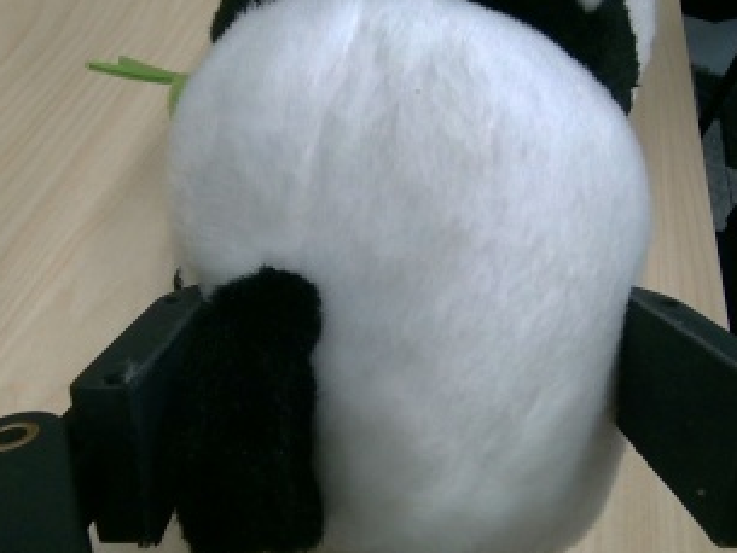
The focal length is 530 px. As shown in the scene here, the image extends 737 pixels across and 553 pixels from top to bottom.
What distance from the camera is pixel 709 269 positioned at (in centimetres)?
23.0

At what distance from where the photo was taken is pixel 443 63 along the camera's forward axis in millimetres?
71

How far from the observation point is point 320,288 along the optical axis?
0.071m

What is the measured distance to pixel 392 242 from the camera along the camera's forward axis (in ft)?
0.226

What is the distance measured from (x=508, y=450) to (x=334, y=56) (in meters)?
0.059

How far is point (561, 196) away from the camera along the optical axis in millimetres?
71

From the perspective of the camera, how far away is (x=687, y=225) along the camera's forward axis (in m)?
0.242

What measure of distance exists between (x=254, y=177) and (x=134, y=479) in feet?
0.138

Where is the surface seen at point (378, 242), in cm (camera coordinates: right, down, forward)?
(0.1, -0.4, 6.9)

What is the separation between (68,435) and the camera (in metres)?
0.060

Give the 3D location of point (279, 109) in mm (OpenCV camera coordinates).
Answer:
(-12, -23, 73)

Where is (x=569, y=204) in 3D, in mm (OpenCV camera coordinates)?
(27, -10, 71)

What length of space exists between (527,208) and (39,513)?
64 millimetres

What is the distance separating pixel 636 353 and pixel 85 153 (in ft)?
0.771

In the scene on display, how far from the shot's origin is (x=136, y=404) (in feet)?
0.207

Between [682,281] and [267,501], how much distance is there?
8.58 inches

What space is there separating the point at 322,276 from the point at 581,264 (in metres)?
0.036

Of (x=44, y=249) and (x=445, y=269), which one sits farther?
(x=44, y=249)

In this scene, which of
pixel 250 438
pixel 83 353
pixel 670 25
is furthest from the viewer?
pixel 670 25

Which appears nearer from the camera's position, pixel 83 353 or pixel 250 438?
pixel 250 438

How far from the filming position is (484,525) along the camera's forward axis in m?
0.072

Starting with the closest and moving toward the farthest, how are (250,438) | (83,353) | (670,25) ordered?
1. (250,438)
2. (83,353)
3. (670,25)

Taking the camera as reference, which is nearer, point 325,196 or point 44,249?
point 325,196
